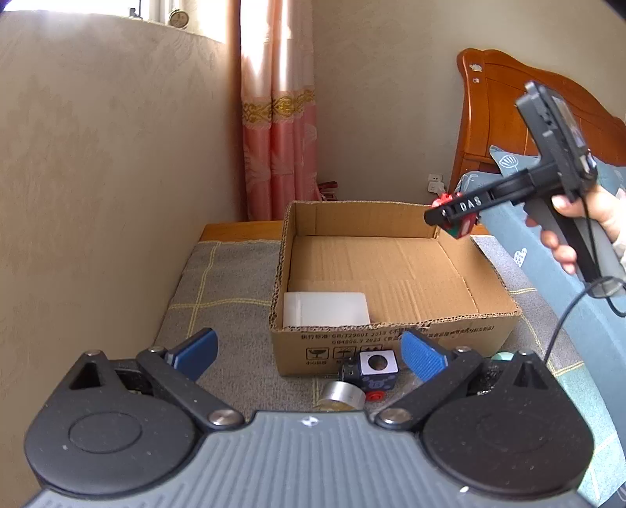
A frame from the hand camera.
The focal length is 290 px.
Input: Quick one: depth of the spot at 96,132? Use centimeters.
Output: 18.6 cm.
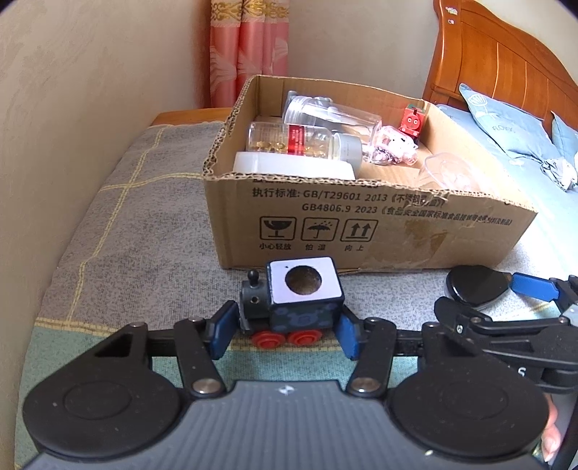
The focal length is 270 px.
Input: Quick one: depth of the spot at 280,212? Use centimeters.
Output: 14.5 cm.
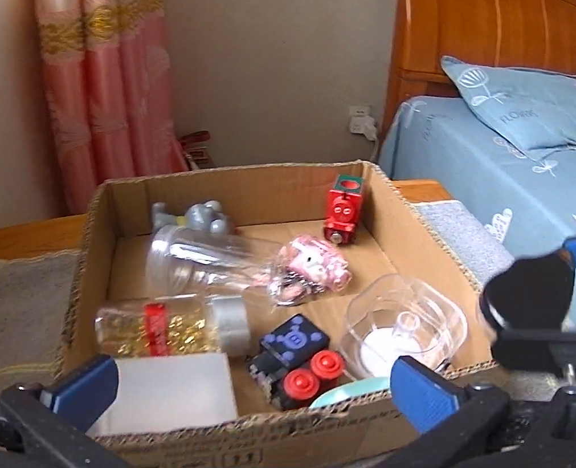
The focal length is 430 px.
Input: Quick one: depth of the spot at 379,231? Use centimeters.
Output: 39.5 cm.
